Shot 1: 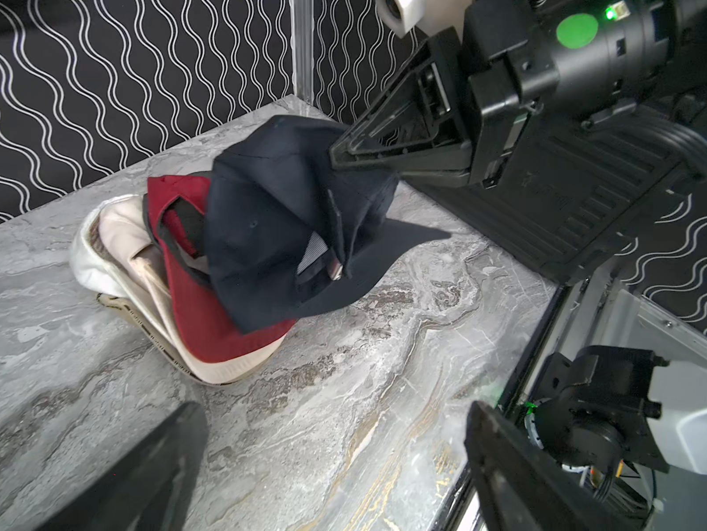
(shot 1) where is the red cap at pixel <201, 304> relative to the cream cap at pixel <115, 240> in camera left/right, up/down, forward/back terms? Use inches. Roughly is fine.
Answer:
4 right, 2 down, 1 back
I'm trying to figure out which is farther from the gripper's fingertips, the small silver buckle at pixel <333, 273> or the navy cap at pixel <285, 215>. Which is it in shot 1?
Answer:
navy cap
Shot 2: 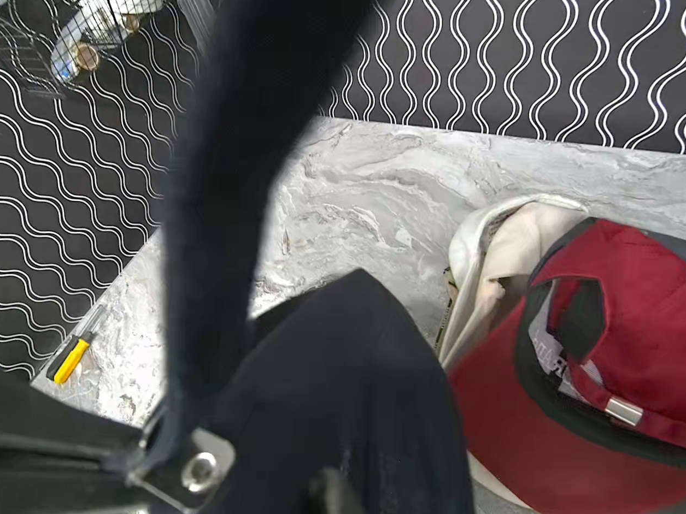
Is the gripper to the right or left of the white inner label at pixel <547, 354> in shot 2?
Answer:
left
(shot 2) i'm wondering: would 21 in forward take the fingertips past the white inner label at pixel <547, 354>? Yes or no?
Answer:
yes
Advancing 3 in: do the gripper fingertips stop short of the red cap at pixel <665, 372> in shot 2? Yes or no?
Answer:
yes
